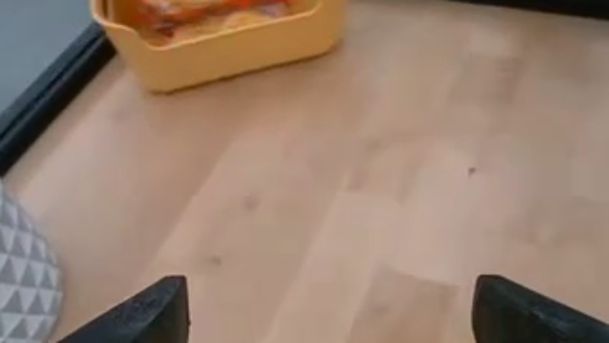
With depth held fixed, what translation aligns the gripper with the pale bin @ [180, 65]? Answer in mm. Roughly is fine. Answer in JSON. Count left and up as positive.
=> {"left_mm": 93, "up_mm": 5}
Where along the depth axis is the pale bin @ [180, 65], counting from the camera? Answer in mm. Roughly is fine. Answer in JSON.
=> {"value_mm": 459}
